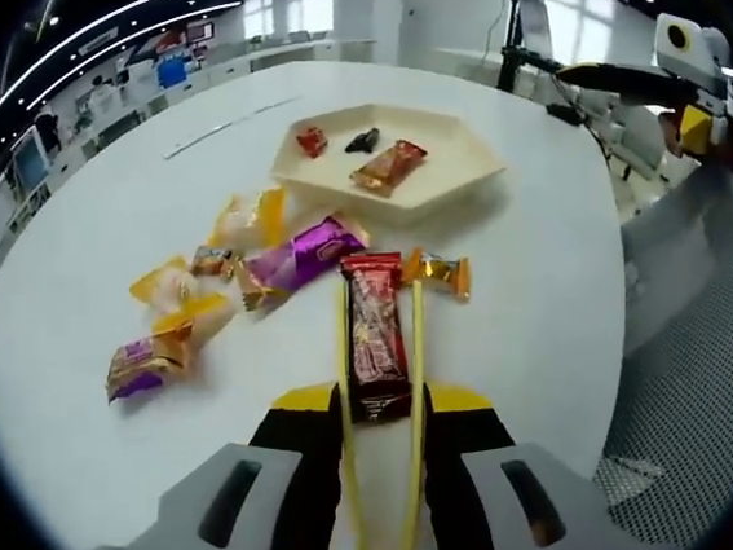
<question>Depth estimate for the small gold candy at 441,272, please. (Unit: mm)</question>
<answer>158 mm.</answer>
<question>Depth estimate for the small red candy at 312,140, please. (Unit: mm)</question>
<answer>255 mm.</answer>
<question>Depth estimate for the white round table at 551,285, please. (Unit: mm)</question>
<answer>161 mm.</answer>
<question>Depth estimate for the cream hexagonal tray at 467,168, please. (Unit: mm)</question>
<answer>242 mm.</answer>
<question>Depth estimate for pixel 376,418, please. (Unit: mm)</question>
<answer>113 mm.</answer>
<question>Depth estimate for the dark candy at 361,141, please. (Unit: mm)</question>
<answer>261 mm.</answer>
